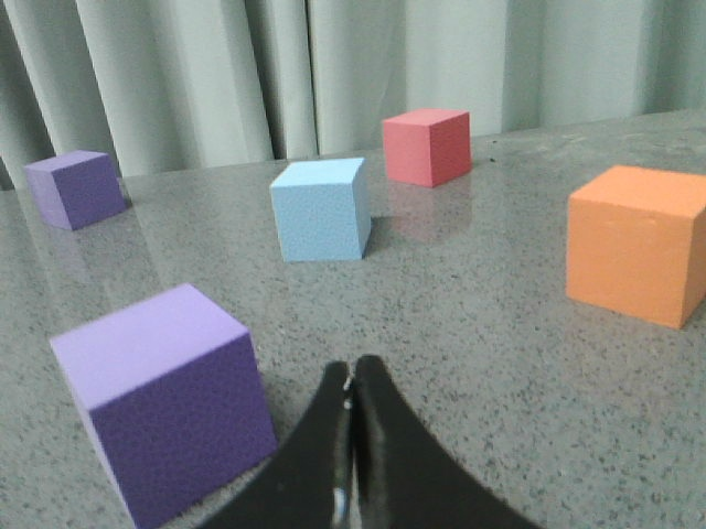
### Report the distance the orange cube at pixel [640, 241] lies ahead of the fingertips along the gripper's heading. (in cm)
Estimated 15.9 cm.

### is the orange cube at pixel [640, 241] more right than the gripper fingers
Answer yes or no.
Yes.

